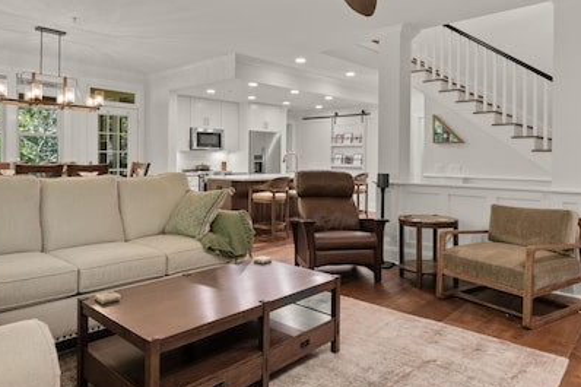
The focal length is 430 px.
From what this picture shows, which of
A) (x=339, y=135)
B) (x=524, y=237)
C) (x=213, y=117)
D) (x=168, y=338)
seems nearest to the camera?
(x=168, y=338)

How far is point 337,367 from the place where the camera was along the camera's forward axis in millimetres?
2512

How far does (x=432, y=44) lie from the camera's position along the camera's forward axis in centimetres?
640

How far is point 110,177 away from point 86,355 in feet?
5.96

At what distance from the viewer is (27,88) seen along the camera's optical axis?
672 cm

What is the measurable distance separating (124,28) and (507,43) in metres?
5.58

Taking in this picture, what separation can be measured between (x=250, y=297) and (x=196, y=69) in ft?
18.3

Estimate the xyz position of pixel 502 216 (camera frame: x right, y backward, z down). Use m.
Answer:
(1.86, -3.83, 0.19)

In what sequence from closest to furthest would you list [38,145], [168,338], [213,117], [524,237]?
[168,338] → [524,237] → [38,145] → [213,117]

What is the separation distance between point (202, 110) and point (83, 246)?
5559 millimetres

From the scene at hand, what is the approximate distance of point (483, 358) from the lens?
105 inches

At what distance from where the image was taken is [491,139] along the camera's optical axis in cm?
592

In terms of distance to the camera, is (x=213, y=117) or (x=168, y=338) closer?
(x=168, y=338)

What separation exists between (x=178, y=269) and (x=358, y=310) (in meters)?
1.40

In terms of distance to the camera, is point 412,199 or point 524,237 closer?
point 524,237

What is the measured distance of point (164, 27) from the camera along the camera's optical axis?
5037mm

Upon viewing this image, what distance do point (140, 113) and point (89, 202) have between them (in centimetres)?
521

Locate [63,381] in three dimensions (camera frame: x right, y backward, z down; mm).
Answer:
(-1210, -2356, 989)

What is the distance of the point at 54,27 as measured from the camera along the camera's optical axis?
16.6 feet

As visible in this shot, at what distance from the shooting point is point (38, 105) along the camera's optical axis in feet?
16.7

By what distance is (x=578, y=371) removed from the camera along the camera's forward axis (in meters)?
2.52

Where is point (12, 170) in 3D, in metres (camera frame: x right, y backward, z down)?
(-3.36, -5.11, -0.30)
